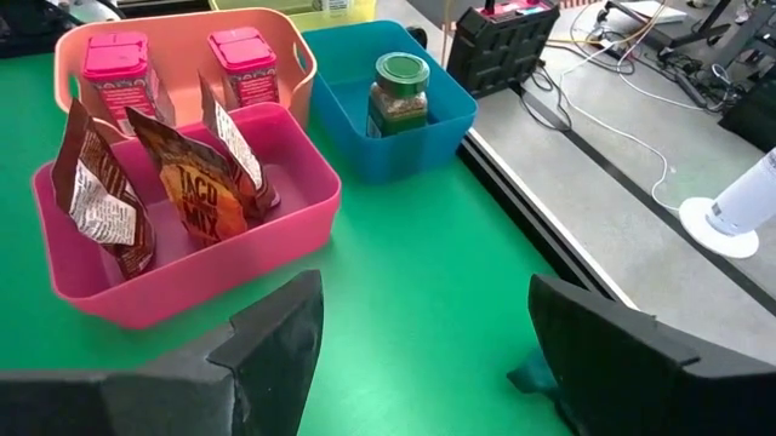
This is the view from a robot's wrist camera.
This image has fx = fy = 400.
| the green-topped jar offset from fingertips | Left by 0.3 inches / up by 0.9 inches / forward by 9.9 inches |
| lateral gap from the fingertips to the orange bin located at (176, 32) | Left by 9.1 inches |
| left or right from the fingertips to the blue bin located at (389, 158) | Left |
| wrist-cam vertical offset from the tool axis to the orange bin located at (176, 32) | Up by 3.8 inches |
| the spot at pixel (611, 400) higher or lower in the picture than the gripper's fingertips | Lower |
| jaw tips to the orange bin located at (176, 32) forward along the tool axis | 13.6 inches |
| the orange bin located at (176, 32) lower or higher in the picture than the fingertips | Higher |
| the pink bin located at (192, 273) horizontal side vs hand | Left |
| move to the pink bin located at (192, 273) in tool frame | Left by 5.6 inches / down by 2.6 inches / forward by 5.2 inches |
